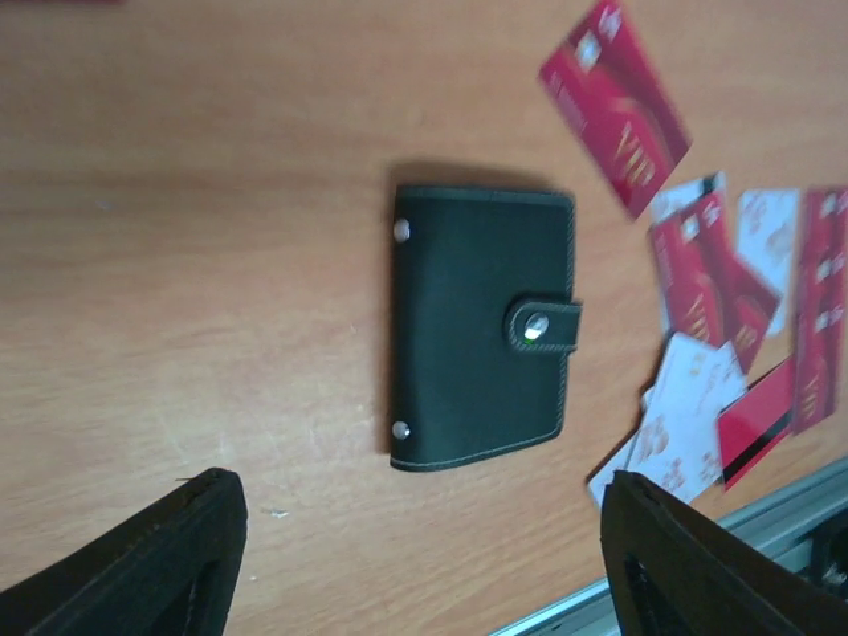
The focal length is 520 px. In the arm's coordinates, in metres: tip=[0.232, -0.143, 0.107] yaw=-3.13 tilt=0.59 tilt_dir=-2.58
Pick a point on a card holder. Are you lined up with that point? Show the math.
Card holder: at (484, 312)
Where the gripper would land: (286, 372)
Gap right in the picture ≈ 0.070 m
Gap up in the picture ≈ 0.019 m
Picture right, in the arm's axes = (cos(yaw), sin(yaw)) = (cos(-3.13), sin(-3.13)) = (-1.000, -0.012)
Picture up, in the arm's axes = (-sin(yaw), cos(yaw)) = (0.012, -1.000)
Move = gap right · picture right + gap up · picture up = 0.070 · (-1.000, -0.012) + 0.019 · (0.012, -1.000) = (-0.070, -0.020) m
Goal = tip + move = (0.232, -0.143) + (-0.070, -0.020) = (0.162, -0.163) m
Distance to move = √((-0.070)² + (-0.020)²) = 0.073 m
Lined up (within 0.02 m)? 0.073 ≥ 0.02, so no
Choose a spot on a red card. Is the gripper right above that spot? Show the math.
Red card: at (602, 82)
Where the gripper would land: (286, 372)
Gap right in the picture ≈ 0.137 m
Gap up in the picture ≈ 0.112 m
Picture right, in the arm's axes = (cos(yaw), sin(yaw)) = (cos(-3.13), sin(-3.13)) = (-1.000, -0.012)
Picture up, in the arm's axes = (-sin(yaw), cos(yaw)) = (0.012, -1.000)
Move = gap right · picture right + gap up · picture up = 0.137 · (-1.000, -0.012) + 0.112 · (0.012, -1.000) = (-0.136, -0.114) m
Goal = tip + move = (0.232, -0.143) + (-0.136, -0.114) = (0.096, -0.257) m
Distance to move = √((-0.136)² + (-0.114)²) = 0.177 m
Lined up (within 0.02 m)? 0.177 ≥ 0.02, so no
